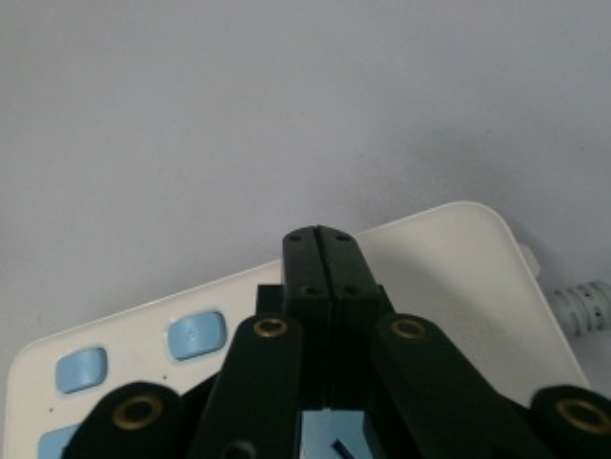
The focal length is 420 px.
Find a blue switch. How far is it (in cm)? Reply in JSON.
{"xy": [195, 335], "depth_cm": 12.3}
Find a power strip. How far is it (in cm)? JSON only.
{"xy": [449, 266], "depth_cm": 10.5}
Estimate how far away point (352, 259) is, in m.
0.087
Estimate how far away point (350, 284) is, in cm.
7.8
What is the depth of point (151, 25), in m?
0.228
